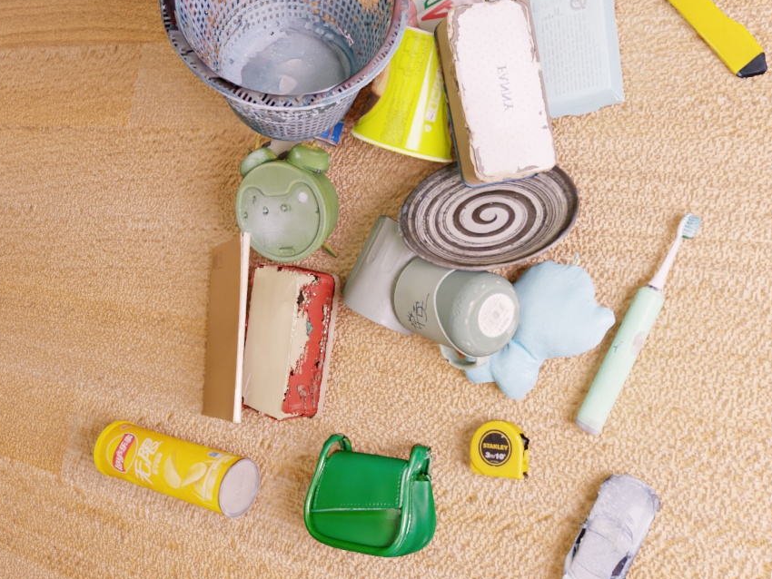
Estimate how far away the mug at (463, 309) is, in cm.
81.1
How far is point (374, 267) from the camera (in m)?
0.856
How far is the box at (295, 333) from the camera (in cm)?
92.9
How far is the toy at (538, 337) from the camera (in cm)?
81.5
